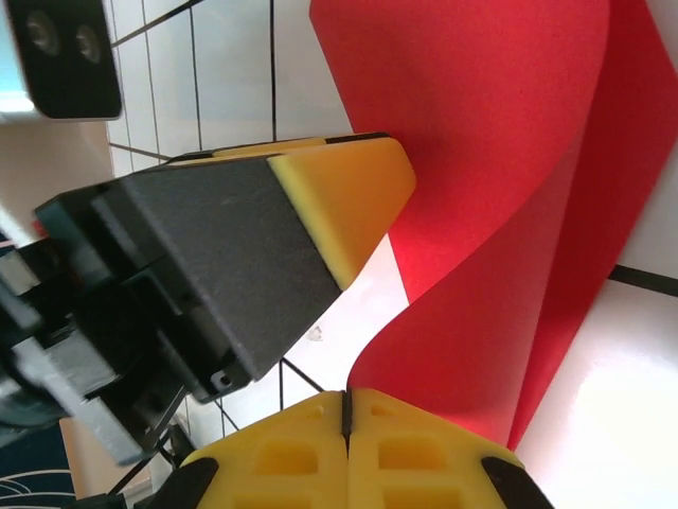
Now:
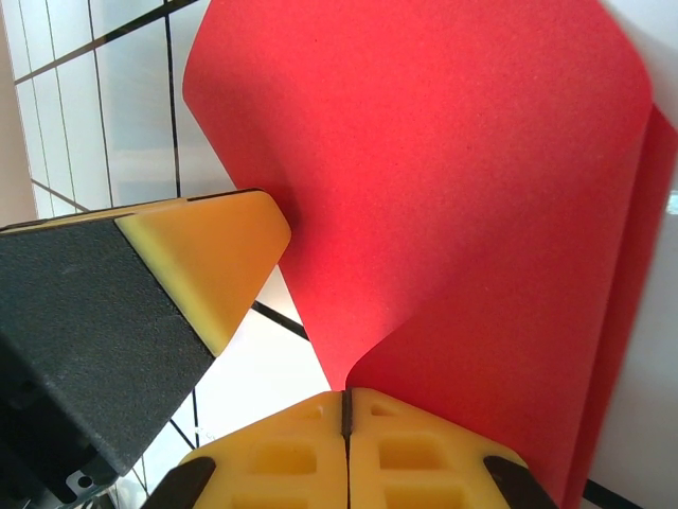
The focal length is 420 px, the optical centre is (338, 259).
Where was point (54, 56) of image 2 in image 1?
[144, 21]
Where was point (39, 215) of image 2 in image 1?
[116, 175]
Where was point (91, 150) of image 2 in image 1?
[181, 104]
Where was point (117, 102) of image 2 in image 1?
[213, 56]
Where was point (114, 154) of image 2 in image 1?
[207, 104]
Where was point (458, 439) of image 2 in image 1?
on the gripper
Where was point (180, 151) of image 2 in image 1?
[279, 92]
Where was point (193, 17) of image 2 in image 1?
out of view
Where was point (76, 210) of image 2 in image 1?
[160, 163]
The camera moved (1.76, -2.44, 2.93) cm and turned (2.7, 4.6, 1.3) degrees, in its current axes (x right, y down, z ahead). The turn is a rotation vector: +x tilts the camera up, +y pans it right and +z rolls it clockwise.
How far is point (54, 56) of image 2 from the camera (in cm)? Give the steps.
Match in image 1: (144, 21)
Lens distortion: small
Without the rotation = (144, 21) rotated by (-2.7, -4.6, -1.3) degrees = (102, 42)
Disparity in x = 102 − 54 = 48 px
Pixels from centre = 102 − 338 = -236 px
Depth = (focal length × move right − pixels from centre × move ahead) ÷ disparity = (420 × 1.76 − (-236) × 2.93) ÷ 48 = (739.2 − (-691.48)) ÷ 48 = 1430.68 ÷ 48 = 29.8 cm
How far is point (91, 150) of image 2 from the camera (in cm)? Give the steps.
Match in image 1: (181, 104)
Lens distortion: small
Without the rotation = (181, 104) rotated by (-2.7, -4.6, -1.3) degrees = (141, 125)
Disparity in x = 141 − 91 = 50 px
Pixels from centre = 141 − 338 = -197 px
Depth = (focal length × move right − pixels from centre × move ahead) ÷ disparity = (420 × 1.76 − (-197) × 2.93) ÷ 50 = (739.2 − (-577.21)) ÷ 50 = 1316.41 ÷ 50 = 26.3 cm
